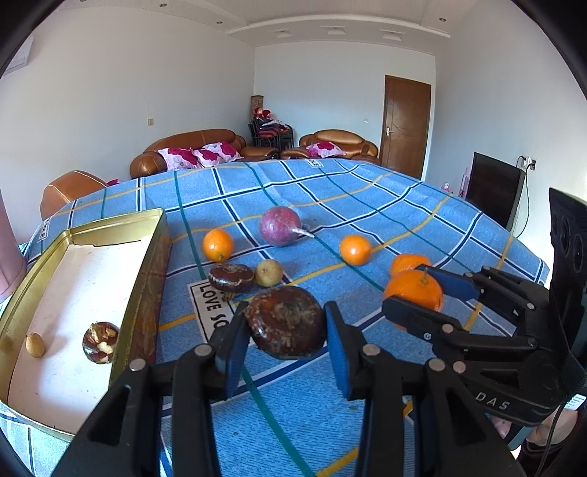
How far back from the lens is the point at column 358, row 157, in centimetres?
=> 310.4 cm.
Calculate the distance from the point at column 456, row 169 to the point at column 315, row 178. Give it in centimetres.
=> 314.1 cm.
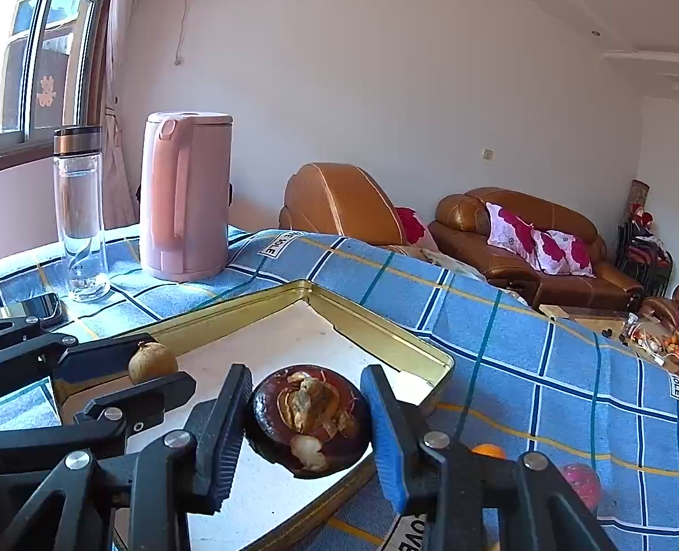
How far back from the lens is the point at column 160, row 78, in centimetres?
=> 190.2 cm.
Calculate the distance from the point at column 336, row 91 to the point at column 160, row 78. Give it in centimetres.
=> 127.7 cm.
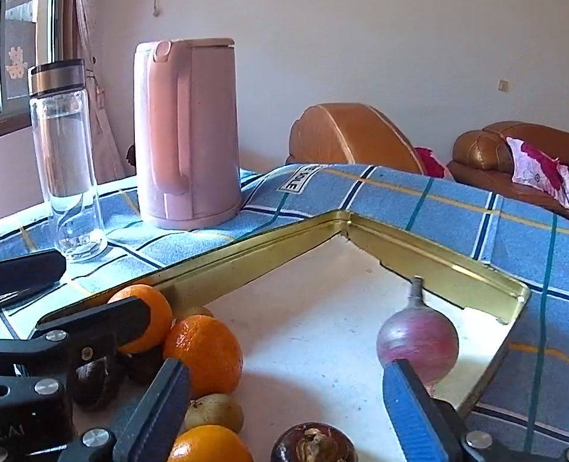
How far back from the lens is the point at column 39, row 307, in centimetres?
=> 26.6 cm.
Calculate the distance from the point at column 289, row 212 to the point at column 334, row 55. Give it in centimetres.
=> 215.3 cm.
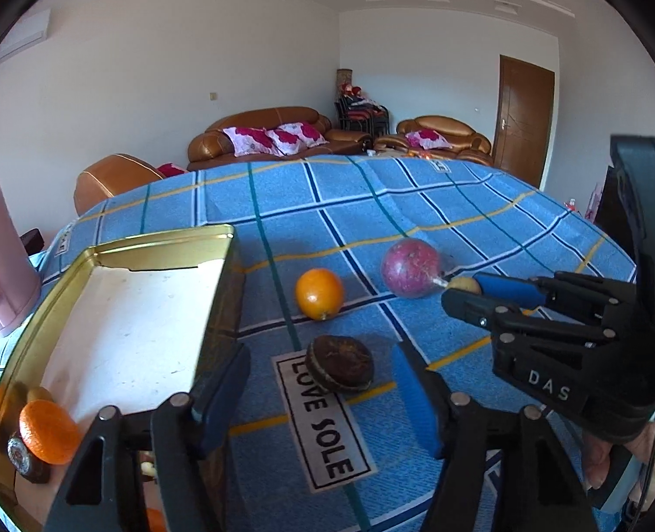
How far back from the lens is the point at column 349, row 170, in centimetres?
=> 36.0 cm.
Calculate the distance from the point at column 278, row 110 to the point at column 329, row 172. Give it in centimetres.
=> 296.2 cm.
